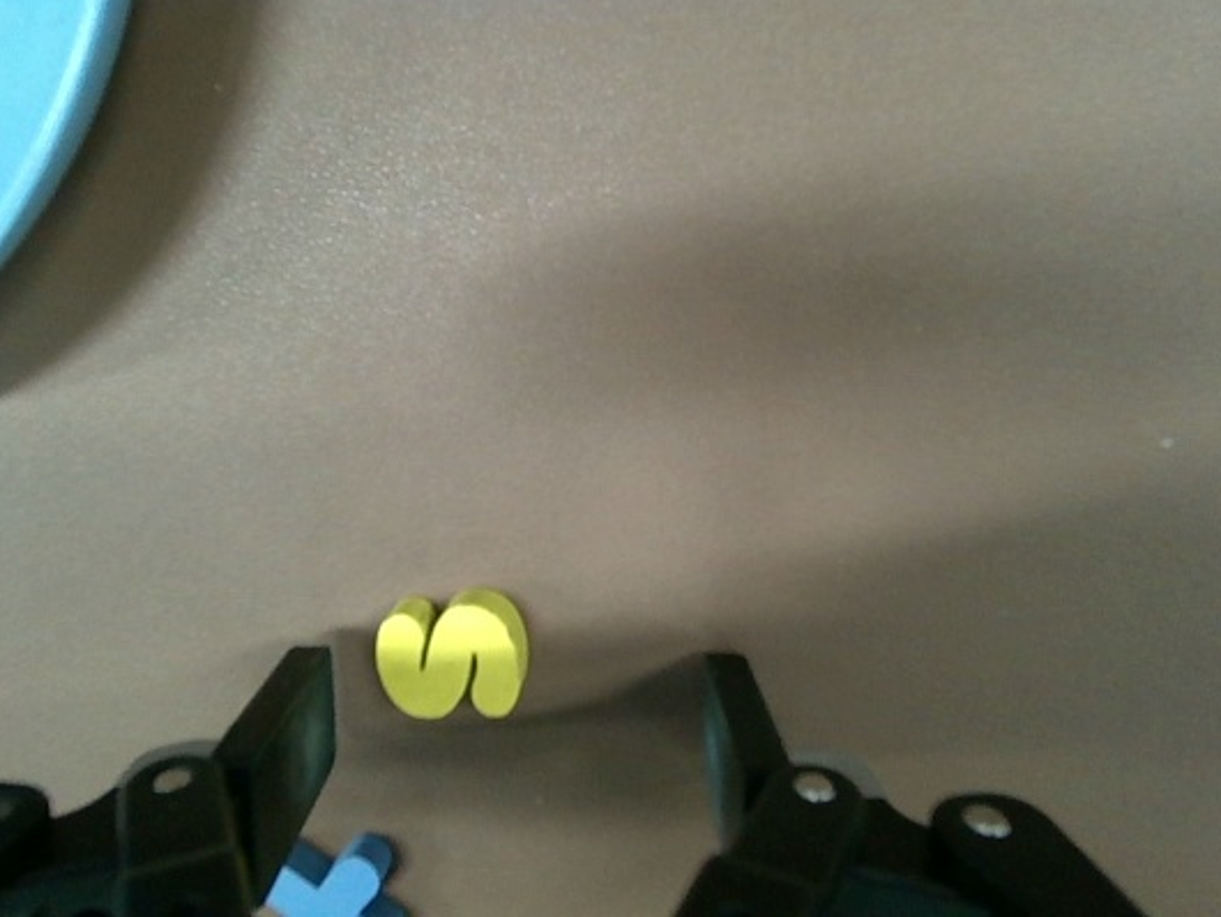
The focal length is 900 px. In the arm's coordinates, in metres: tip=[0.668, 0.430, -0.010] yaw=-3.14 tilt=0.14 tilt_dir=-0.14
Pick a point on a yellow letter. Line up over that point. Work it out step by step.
Yellow letter: pixel (427, 657)
Where the gripper would land: (520, 692)
Offset right in the picture ≈ -0.012 m
Offset up in the picture ≈ 0.014 m
Picture right, in the arm's axes = (cos(yaw), sin(yaw)) = (cos(-3.14), sin(-3.14)) = (-1.000, -0.002)
Picture up, in the arm's axes = (-sin(yaw), cos(yaw)) = (0.002, -1.000)
Move = offset right × picture right + offset up × picture up = -0.012 × (-1.000, -0.002) + 0.014 × (0.002, -1.000) = (0.012, -0.014) m
New position = tip + move = (0.668, 0.430) + (0.012, -0.014) = (0.680, 0.416) m
Length of the move = √(0.012² + (-0.014)²) = 0.018 m
Lined up already (within 0.02 m)? 0.018 < 0.02, so yes
